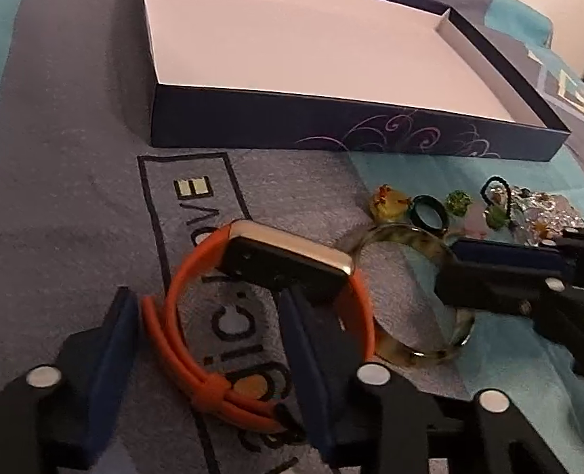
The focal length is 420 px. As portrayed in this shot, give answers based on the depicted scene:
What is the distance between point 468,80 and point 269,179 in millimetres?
241

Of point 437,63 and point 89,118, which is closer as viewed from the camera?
point 89,118

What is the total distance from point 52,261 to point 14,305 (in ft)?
0.07

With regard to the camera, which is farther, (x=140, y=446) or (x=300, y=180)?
(x=300, y=180)

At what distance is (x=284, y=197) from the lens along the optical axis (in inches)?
6.91

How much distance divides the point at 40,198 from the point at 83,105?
0.06 meters

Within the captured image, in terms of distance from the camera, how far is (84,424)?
0.215ft

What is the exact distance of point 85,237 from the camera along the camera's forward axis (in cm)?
13.2

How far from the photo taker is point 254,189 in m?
0.17

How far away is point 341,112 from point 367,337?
0.328 feet

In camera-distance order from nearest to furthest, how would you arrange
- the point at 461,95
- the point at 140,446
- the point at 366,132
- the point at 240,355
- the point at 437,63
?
1. the point at 140,446
2. the point at 240,355
3. the point at 366,132
4. the point at 461,95
5. the point at 437,63

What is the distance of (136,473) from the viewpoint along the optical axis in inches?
3.77

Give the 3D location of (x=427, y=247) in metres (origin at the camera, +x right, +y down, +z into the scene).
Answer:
(0.062, 0.006, 0.183)

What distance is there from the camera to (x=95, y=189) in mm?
144

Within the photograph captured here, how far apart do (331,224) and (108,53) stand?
0.15 m

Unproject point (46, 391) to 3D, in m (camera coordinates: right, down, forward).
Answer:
(-0.046, 0.032, 0.067)

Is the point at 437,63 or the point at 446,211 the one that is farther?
the point at 437,63

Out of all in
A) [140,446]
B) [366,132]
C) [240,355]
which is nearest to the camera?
[140,446]

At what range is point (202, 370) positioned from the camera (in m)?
0.11

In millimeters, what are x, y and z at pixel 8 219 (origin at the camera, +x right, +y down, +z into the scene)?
(-100, -4, 124)

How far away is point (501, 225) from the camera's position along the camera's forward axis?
0.21m

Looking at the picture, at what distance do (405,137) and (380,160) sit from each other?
0.73 inches

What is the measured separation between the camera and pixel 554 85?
1.379ft
